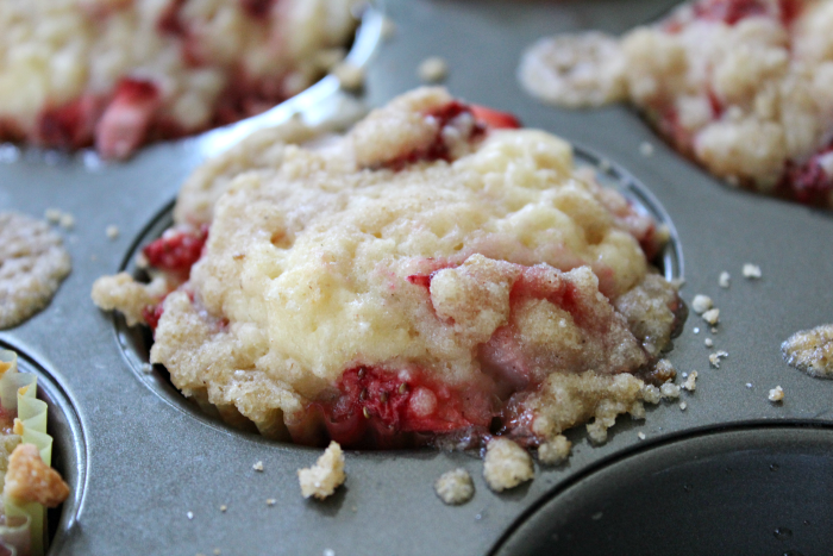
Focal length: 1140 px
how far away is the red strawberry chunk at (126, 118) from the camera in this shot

about 0.174 m

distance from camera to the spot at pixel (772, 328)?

about 0.140 m

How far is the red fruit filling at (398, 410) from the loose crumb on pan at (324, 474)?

about 0.011 m

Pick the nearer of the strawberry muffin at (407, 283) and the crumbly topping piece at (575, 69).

the strawberry muffin

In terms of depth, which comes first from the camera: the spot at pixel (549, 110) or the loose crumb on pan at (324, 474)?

the loose crumb on pan at (324, 474)

